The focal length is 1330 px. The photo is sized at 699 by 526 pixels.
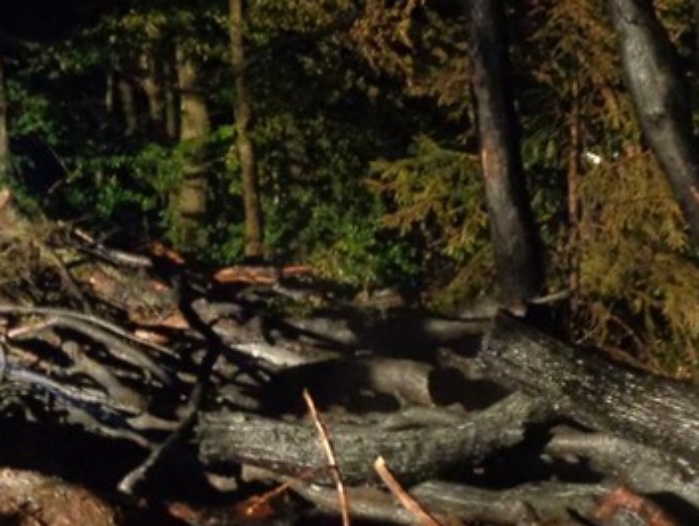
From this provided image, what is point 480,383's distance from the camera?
5.98 m

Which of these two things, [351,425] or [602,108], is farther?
[602,108]

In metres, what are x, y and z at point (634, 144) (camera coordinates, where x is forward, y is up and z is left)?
(8.94, 0.79, -1.91)

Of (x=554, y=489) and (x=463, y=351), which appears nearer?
(x=554, y=489)

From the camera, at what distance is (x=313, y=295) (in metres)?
7.72

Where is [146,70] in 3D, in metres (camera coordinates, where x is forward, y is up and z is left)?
(13.86, 1.96, 2.08)

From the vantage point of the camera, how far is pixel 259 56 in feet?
36.6

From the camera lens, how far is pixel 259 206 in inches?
467

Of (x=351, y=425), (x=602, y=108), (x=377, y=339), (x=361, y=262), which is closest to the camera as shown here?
(x=351, y=425)

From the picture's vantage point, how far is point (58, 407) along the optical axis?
7.42 m

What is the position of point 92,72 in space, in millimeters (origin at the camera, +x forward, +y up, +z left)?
(14353, 2009, 2721)

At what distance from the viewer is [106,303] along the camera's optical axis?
790 centimetres

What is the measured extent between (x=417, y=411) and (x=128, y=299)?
8.62 ft

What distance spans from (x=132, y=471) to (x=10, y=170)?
7.25 m

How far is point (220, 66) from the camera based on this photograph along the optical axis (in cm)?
1267

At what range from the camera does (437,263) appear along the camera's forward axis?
10.7 meters

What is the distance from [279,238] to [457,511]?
7253mm

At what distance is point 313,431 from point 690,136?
2.13 metres

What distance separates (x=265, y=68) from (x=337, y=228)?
1.51m

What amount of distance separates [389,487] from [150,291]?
2.96 metres

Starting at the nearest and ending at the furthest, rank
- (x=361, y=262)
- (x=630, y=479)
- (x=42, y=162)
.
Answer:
(x=630, y=479), (x=361, y=262), (x=42, y=162)

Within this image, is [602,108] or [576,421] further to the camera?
[602,108]

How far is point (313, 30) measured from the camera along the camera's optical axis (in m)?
10.8
